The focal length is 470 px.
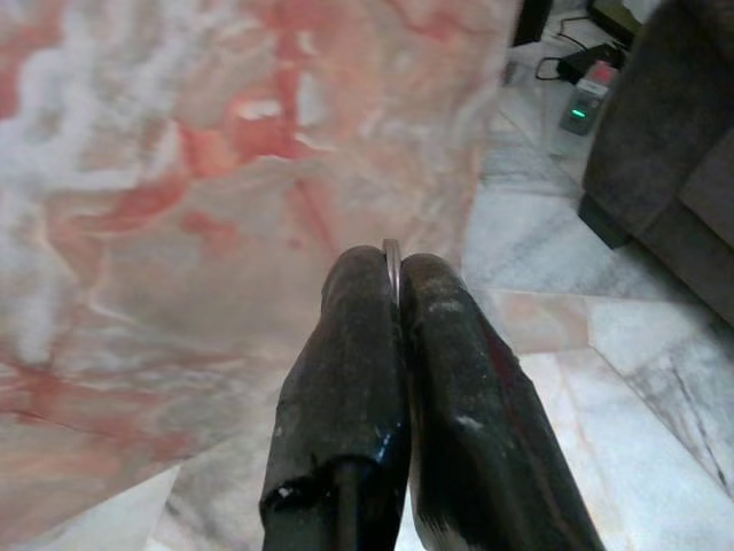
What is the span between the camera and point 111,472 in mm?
460

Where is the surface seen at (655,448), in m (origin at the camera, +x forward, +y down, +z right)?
(0.782, 0.312, 0.495)

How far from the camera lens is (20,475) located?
1.276 feet

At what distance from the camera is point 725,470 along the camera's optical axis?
76.6 centimetres

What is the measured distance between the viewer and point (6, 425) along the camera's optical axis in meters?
0.334

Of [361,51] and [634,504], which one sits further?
[634,504]

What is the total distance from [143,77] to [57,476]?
394 millimetres

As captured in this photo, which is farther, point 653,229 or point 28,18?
point 653,229

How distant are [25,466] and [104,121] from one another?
33.3cm

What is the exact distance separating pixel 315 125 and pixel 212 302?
0.516 feet

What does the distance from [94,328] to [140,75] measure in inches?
7.13

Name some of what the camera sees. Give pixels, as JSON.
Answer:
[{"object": "key ring", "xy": [391, 250]}]

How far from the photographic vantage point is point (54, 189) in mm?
226

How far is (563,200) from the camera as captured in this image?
108.5 cm

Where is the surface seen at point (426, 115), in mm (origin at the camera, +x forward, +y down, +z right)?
(316, -104, 41)

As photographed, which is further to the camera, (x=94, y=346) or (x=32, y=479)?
(x=32, y=479)

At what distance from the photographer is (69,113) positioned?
0.671 feet

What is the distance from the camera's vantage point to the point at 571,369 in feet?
2.804
